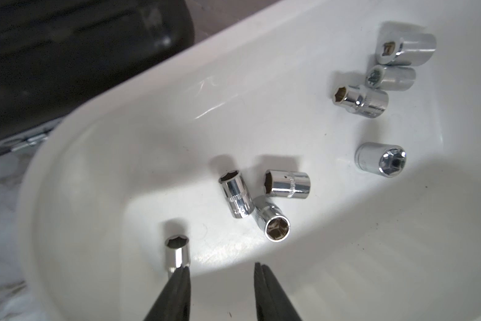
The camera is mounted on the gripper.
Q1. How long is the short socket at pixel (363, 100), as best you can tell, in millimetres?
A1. 32 mm.

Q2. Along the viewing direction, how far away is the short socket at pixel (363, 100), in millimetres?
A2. 127 mm.

